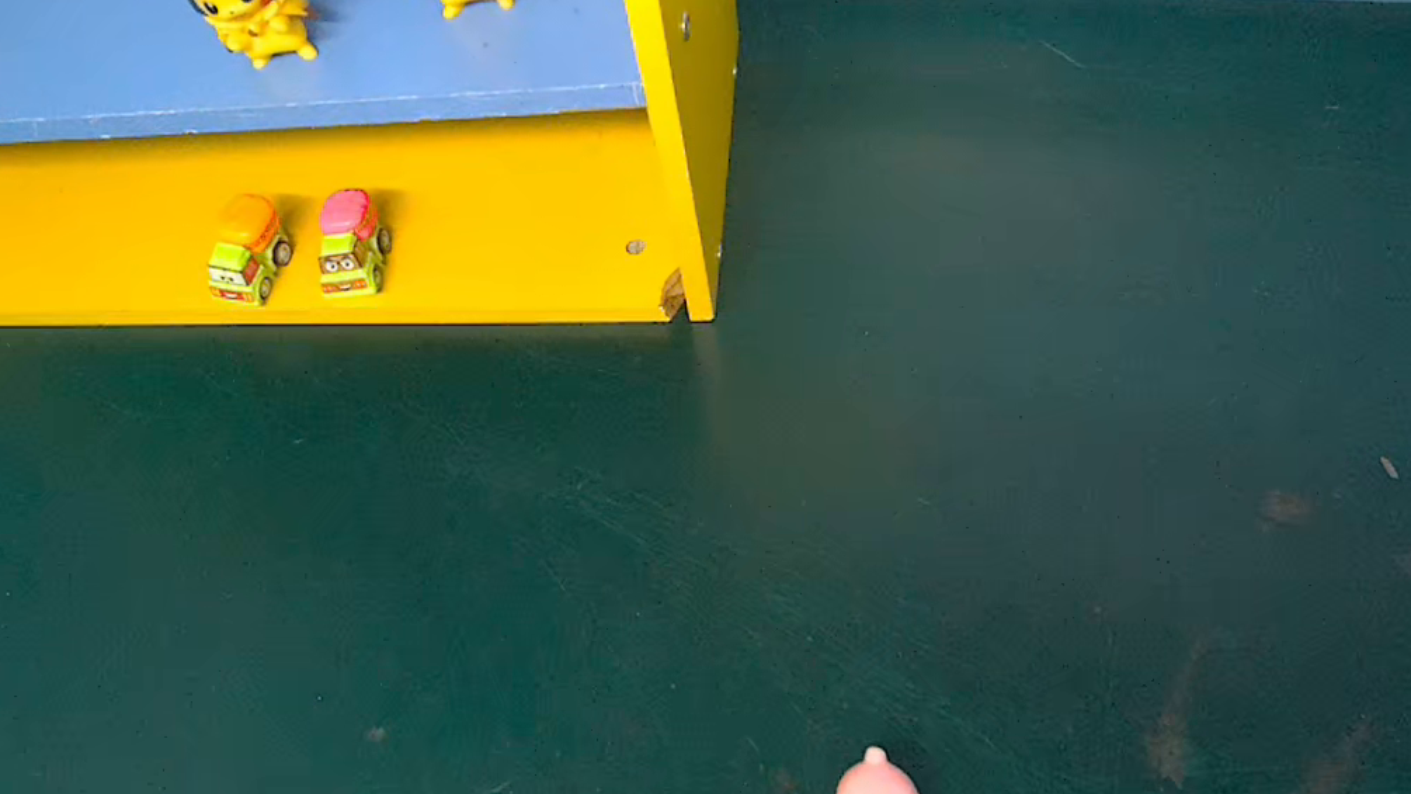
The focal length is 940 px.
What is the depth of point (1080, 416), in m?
0.41
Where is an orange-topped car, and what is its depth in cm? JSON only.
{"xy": [249, 249], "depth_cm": 50.3}
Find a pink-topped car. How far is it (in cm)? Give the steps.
Location: (357, 243)
Endpoints: (354, 190), (354, 294)
Size in pixels = 294 − 190 = 104 px
Physical size ≈ 5.2 cm
Distance from the camera = focal length × physical size ÷ size in pixels = 940 × 5.2 ÷ 104 = 47.0 cm
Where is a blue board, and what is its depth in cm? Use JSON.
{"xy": [4, 25], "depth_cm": 46.5}
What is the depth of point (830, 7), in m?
0.58
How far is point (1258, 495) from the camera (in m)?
0.38
